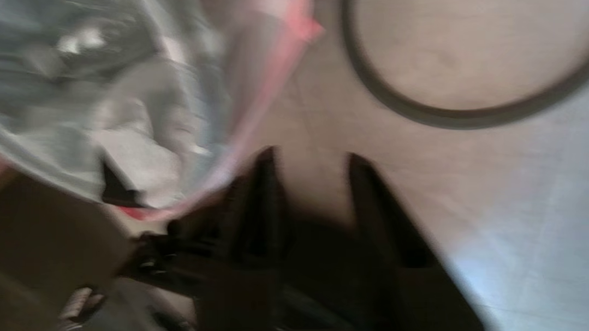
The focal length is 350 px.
Measured from the camera, pixel x=499, y=208 is 19.4 inches away.
Measured from the camera, pixel x=458, y=109 is 16.1 inches away.
Measured from the camera, pixel x=59, y=168 is 10.5 inches away.
Measured from the camera, pixel x=49, y=10 is 9.2 inches away.
Measured from the camera, pixel x=204, y=79 is 6.7 inches away.
Measured from the camera, pixel x=405, y=185 is 20.4 inches away.
The z-distance from the camera to pixel x=521, y=157 is 16.8 inches.
